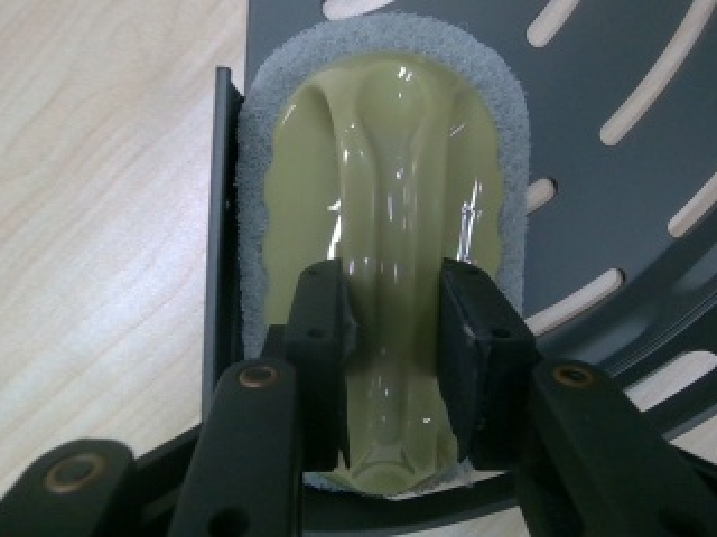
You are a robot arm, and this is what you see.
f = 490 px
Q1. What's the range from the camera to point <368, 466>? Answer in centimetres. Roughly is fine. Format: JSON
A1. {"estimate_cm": 10}

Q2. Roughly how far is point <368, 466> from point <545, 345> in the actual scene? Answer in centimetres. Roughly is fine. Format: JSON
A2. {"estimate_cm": 10}

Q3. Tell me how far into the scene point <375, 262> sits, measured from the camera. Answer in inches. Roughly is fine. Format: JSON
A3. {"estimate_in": 4}

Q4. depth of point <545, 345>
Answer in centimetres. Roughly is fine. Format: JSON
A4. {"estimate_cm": 17}

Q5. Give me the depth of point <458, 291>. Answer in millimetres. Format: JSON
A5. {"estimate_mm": 89}

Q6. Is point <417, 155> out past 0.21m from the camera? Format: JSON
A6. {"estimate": false}

